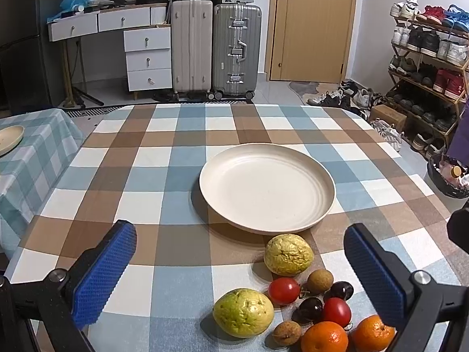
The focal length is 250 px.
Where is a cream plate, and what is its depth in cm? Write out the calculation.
Pixel: (265, 188)
Endpoints: (199, 178), (333, 199)
Span in the image = sqrt((333 - 199)^2 + (199 - 178)^2) = 136 px
Physical span: about 19.6 cm
Depth = focal length * physical span / span in the image = 250 * 19.6 / 136 = 36.0 cm
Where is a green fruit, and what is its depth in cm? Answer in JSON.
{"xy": [244, 312], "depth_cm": 17.4}
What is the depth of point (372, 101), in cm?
195.9
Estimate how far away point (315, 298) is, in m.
0.206
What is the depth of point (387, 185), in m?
0.395
